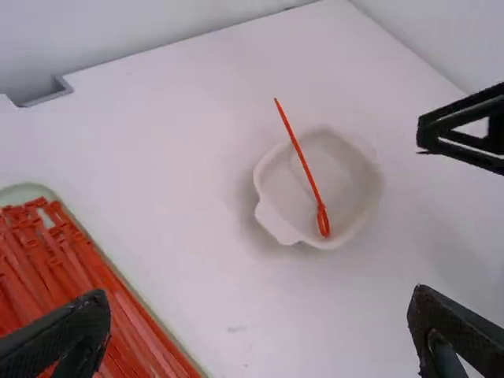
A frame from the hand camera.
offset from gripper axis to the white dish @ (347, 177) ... right: 13.3 cm, then down: 11.2 cm
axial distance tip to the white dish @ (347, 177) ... 35.6 cm
